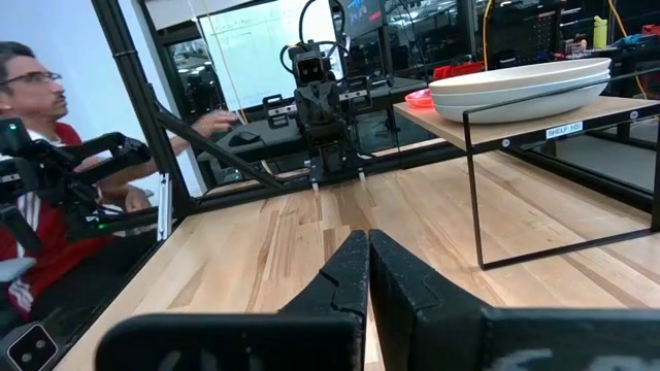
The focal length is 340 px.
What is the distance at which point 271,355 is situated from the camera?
0.119 feet

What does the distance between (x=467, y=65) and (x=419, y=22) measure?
43.08 inches

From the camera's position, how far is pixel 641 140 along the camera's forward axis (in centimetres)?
258.7

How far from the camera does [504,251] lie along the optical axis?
1.330ft

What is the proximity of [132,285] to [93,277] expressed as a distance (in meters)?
0.145

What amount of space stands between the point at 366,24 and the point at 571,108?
942 mm

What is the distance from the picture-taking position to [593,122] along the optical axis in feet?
1.094

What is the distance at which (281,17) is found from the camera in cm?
279.1

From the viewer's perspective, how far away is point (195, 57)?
306.3cm

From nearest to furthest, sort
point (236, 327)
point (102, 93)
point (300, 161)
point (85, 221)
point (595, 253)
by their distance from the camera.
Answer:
1. point (236, 327)
2. point (595, 253)
3. point (85, 221)
4. point (300, 161)
5. point (102, 93)

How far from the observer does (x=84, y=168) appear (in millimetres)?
781

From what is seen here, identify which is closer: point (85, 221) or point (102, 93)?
point (85, 221)

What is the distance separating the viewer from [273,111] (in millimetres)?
593

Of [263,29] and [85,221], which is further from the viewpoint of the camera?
[263,29]

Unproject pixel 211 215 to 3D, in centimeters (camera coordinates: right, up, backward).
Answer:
(-26.9, -6.4, -73.0)

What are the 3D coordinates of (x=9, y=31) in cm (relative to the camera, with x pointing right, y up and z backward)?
(-185.2, 88.2, -189.3)

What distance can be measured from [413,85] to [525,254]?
757 millimetres

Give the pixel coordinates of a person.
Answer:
[39,97]
